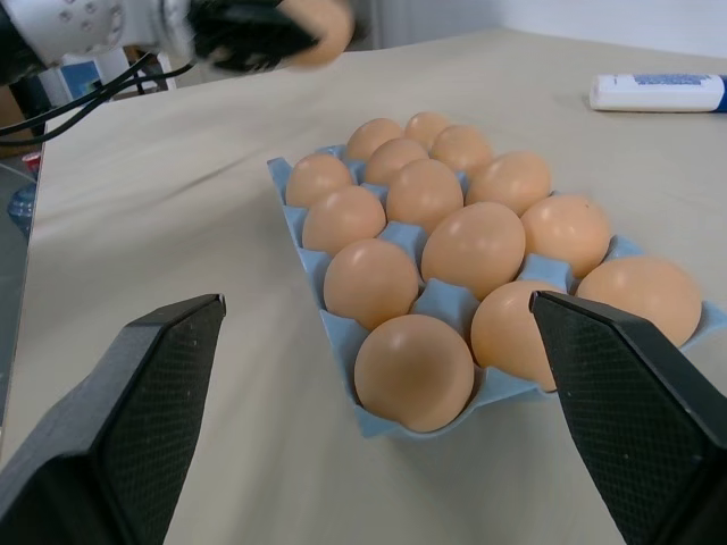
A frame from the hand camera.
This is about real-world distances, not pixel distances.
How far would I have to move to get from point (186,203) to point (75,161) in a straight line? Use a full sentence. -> The segment joining point (186,203) and point (75,161) has a length of 188 mm.
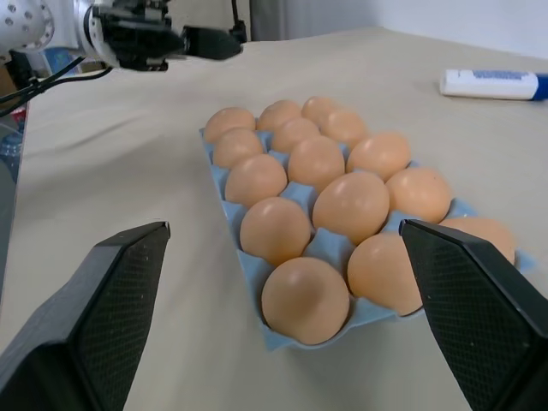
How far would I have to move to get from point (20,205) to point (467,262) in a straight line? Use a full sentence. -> The segment joining point (20,205) and point (467,262) has a length of 328 mm.
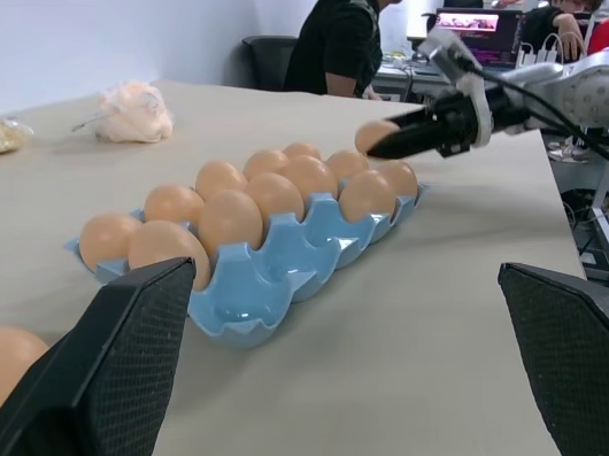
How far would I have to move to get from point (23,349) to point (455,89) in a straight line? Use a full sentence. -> The segment joining point (23,349) and point (455,89) has a length of 362 mm.
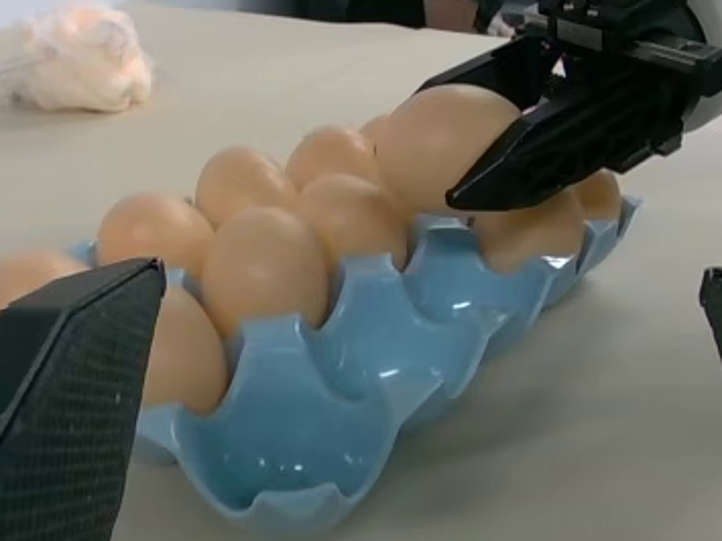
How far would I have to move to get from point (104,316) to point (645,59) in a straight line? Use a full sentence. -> The segment joining point (104,316) and point (645,59) has a length of 214 mm.
